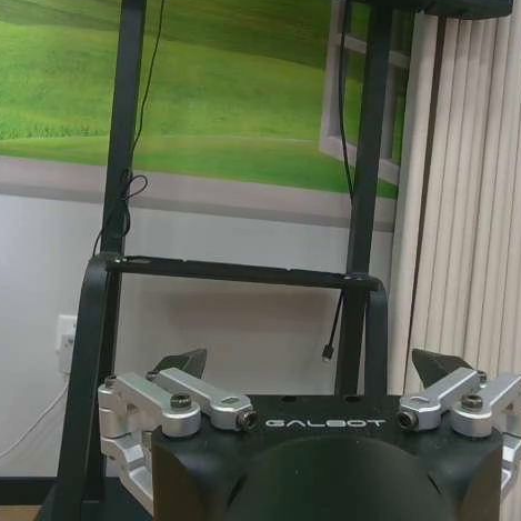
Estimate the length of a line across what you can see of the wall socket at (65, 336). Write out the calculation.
Actual size ~ 12.9 cm
Edge pixels: (62, 372), (67, 314)
Apparent size = sqrt((67 - 62)**2 + (372 - 314)**2) = 58 px
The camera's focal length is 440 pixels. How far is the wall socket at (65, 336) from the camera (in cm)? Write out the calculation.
Depth = focal length * actual size / apparent size = 440 * 12.9 / 58 = 97.9 cm
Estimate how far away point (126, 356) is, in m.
1.006
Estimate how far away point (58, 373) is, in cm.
98.3
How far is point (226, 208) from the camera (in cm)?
102.9
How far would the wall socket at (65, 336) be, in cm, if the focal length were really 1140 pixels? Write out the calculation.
Depth = focal length * actual size / apparent size = 1140 * 12.9 / 58 = 253.6 cm
